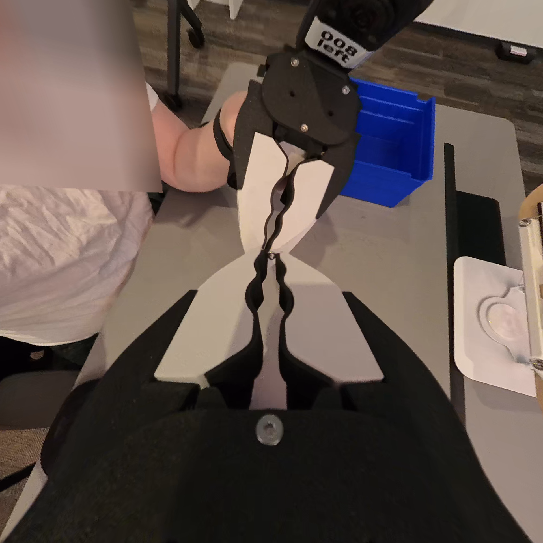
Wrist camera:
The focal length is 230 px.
[request] Tell me the distance from the viewpoint to the white tray at (487, 320).
[reply] 40.3cm.
[request] i need the depth for the grey table at (382, 249)
[reply] 44.8cm.
[request] Does the spot at pixel (426, 145) lie farther from the camera than the spot at pixel (492, 474)? Write 1 for yes and 0 for no.
[reply] 1
[request] How much extra distance from the camera does the spot at pixel (539, 142) have compared with the spot at pixel (513, 524)?
[reply] 160.0cm.
[request] camera to the spot at pixel (504, 167) distance pls
[reply] 53.5cm.
[request] If I'm looking through this camera, how far away is the spot at pixel (134, 504)?
[reply] 3.9cm.
[request] Can you tell how far the spot at pixel (159, 244) is from the camera?
[reply] 42.6cm.
